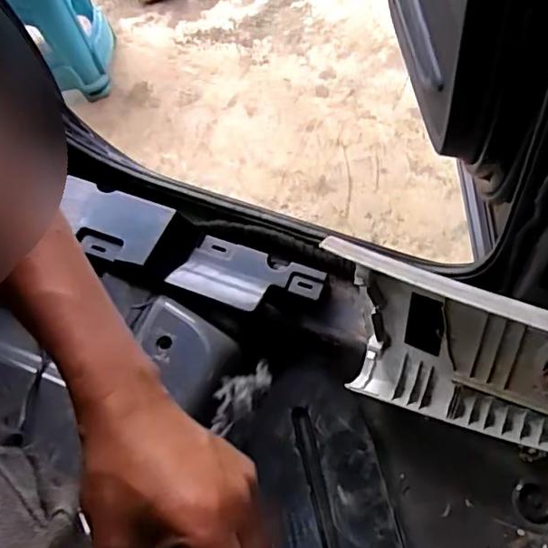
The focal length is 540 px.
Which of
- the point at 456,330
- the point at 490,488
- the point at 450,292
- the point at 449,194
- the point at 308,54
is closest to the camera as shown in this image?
the point at 450,292

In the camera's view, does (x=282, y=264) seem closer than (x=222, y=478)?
No

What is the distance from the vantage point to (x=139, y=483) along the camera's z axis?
0.271 meters

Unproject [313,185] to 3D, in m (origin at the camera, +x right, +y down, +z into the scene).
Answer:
(0.112, -0.229, 1.408)

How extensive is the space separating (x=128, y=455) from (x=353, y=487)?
0.464 metres

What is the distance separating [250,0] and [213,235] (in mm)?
1215

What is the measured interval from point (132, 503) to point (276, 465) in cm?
46.7

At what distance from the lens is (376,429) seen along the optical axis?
2.379 ft

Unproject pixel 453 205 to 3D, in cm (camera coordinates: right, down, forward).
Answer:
(44.1, -16.6, 128.7)

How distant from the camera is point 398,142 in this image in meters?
1.400

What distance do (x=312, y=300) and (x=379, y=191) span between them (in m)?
0.700

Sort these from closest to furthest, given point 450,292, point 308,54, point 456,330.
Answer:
1. point 450,292
2. point 456,330
3. point 308,54

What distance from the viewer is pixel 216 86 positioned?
1.558 meters

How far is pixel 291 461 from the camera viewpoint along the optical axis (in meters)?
0.706

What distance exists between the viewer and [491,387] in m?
0.617

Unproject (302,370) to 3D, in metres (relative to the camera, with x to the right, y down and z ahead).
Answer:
(0.043, 0.130, 0.731)

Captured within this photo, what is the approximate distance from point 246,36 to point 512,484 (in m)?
1.431

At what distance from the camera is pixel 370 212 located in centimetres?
133.2

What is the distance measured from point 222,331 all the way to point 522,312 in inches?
15.06

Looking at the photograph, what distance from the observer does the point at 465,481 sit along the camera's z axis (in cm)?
69.4

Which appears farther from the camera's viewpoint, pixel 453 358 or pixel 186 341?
pixel 186 341

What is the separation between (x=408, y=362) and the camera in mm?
677

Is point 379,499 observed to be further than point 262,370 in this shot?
Yes
